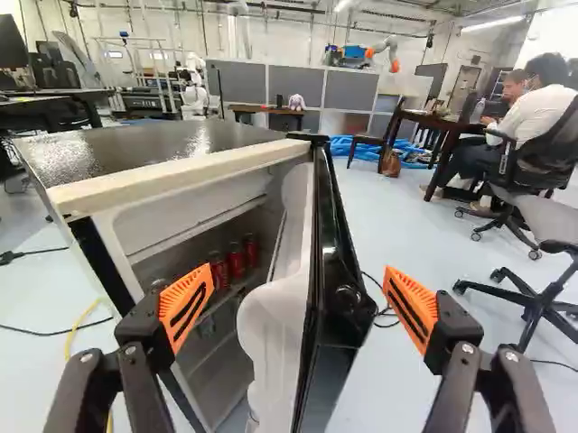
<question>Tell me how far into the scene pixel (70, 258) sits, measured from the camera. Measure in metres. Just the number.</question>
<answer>1.210</answer>
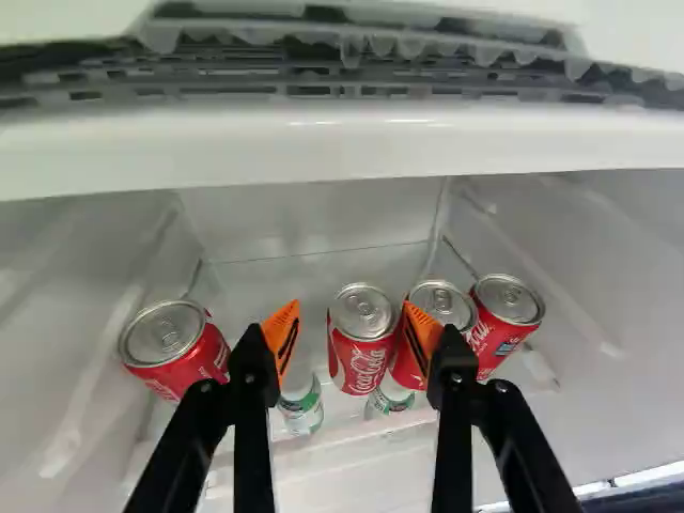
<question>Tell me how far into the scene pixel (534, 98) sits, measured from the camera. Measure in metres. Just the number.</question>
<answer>0.065</answer>
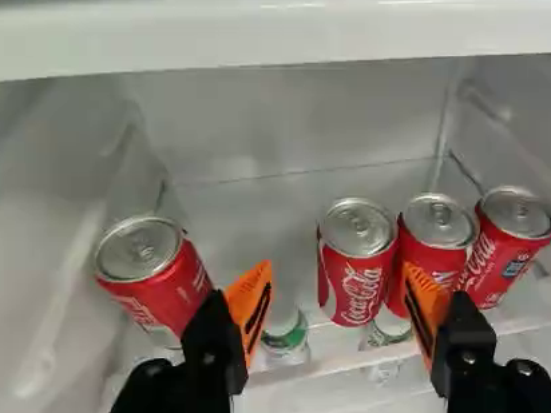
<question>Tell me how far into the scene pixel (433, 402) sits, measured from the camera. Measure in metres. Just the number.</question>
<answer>0.509</answer>
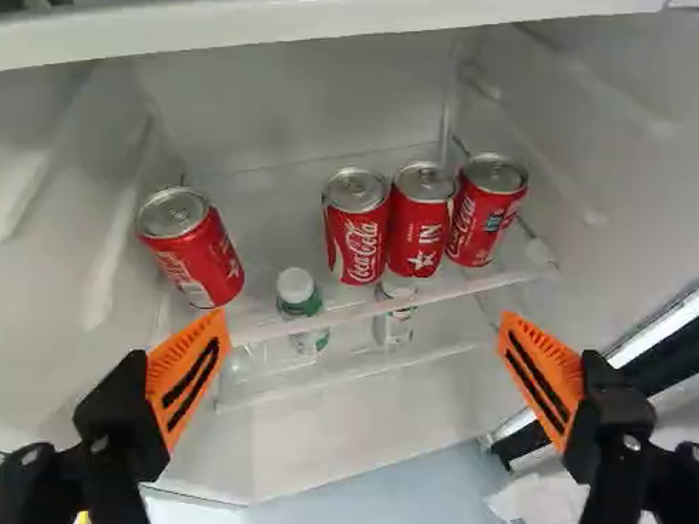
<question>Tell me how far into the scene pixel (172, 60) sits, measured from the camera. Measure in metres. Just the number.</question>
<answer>0.361</answer>
